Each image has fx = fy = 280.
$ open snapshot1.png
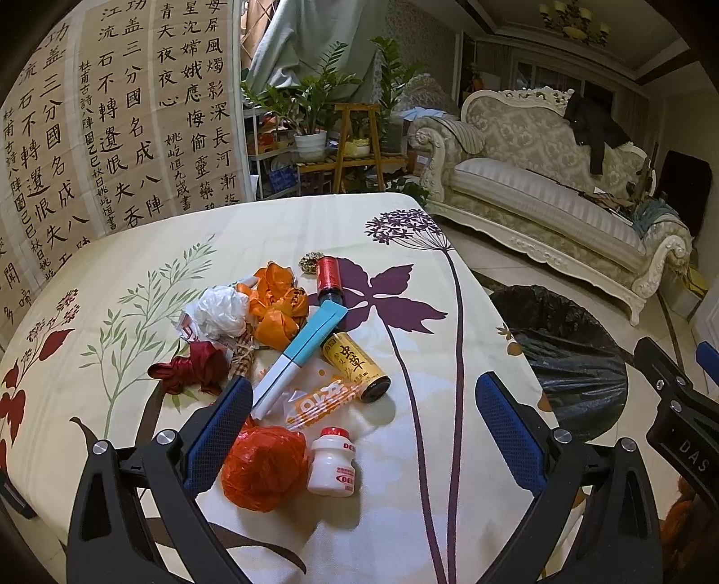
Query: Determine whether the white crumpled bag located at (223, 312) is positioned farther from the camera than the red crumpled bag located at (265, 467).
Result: Yes.
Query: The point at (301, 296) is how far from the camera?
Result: 20.3 centimeters.
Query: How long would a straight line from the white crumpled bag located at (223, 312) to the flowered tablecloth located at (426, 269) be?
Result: 20.6 centimeters.
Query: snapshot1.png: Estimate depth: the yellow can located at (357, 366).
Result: 17.5 centimeters.
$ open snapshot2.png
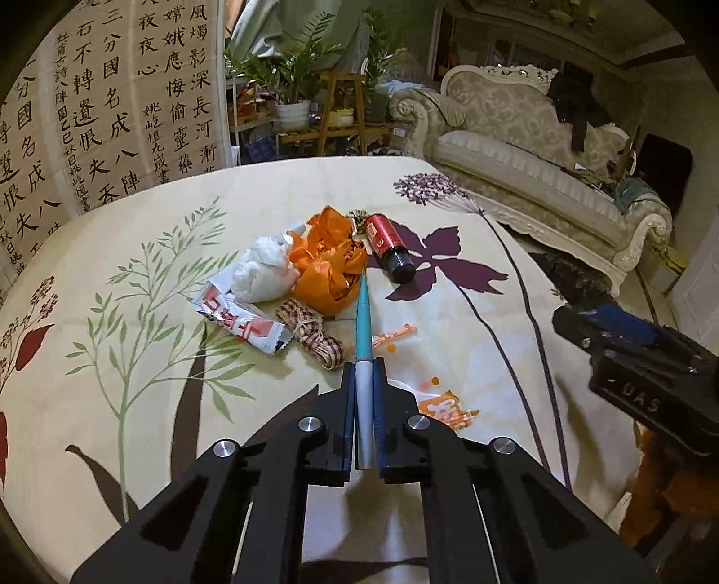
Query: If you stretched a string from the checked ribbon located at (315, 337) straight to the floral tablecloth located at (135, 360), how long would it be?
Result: 13.2 centimeters.
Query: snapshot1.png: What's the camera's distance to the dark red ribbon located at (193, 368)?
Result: 16.8 centimeters.
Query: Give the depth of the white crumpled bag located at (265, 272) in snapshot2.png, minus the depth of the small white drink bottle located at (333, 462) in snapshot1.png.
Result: 3.3 centimeters.
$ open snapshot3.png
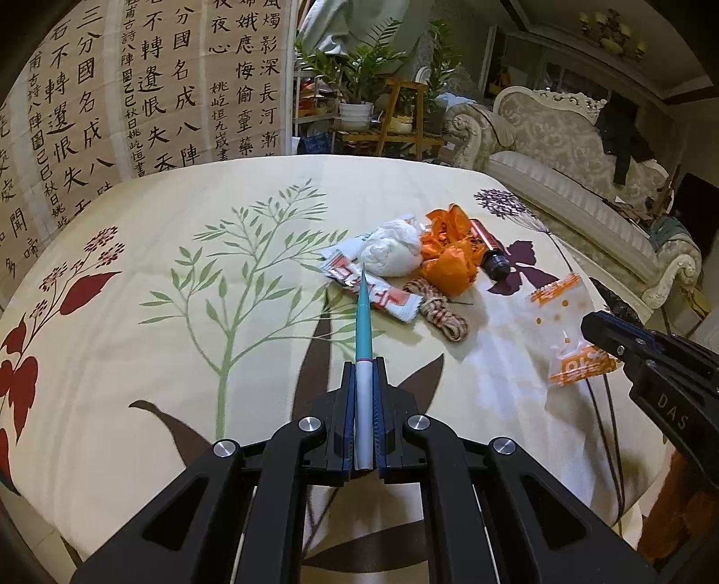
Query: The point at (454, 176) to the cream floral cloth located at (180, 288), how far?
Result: 41.0 centimeters.
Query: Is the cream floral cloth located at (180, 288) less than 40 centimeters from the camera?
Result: Yes.
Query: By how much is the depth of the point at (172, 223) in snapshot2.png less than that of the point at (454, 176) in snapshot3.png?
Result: 14.5 centimeters.
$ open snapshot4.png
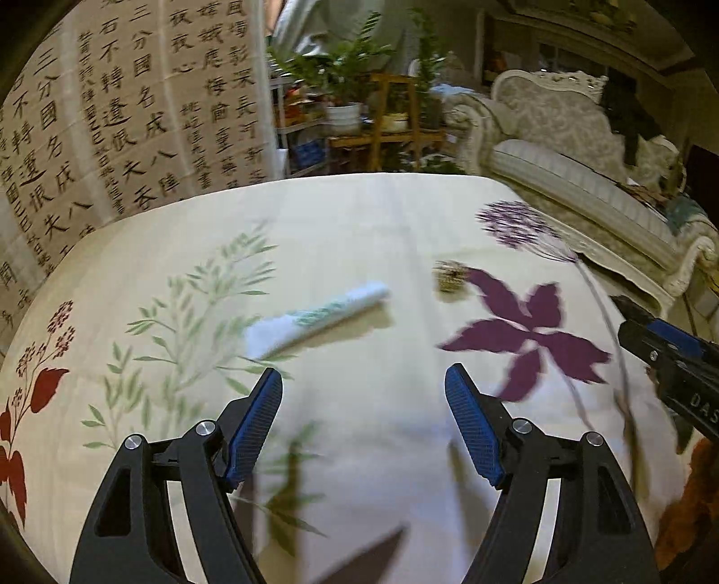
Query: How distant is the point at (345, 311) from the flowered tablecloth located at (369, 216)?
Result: 13.6 centimeters.
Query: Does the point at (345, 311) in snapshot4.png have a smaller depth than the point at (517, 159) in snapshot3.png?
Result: Yes.
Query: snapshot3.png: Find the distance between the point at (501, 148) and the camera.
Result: 137.8 centimeters.
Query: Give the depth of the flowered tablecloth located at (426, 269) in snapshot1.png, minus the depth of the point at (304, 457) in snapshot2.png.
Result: 22.3 centimeters.
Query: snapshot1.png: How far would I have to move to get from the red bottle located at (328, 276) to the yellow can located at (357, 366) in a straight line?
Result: 10.2 centimeters.
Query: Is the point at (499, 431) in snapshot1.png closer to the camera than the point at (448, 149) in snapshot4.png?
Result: Yes.
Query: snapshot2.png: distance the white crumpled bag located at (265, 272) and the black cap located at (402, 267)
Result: 9.5 centimeters.
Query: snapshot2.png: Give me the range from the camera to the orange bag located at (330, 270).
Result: 14.9 centimeters.
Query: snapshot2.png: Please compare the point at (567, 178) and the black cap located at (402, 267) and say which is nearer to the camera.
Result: The black cap located at (402, 267).
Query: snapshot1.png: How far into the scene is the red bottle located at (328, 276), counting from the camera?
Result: 24.8 centimeters.
